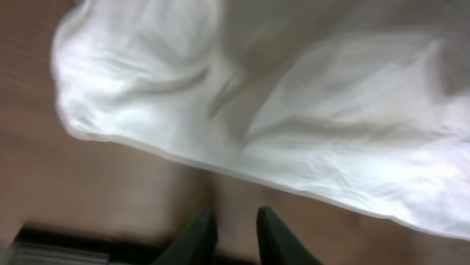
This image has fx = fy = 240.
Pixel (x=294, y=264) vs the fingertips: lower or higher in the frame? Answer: lower
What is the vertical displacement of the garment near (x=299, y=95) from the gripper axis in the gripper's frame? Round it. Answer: 2 centimeters up
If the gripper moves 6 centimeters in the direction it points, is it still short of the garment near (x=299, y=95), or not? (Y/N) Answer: Y
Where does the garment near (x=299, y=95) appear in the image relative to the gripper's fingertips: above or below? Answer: above
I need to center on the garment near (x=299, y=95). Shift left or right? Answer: right
